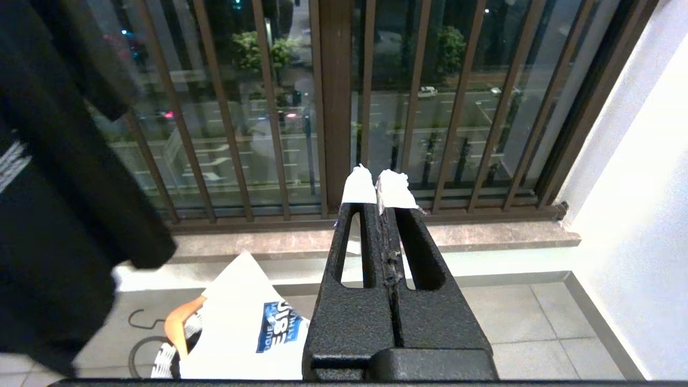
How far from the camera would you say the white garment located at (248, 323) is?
35.1 inches

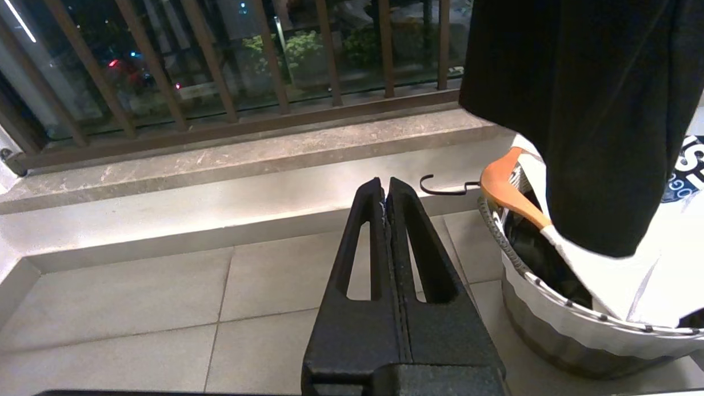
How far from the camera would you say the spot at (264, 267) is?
37.6 inches

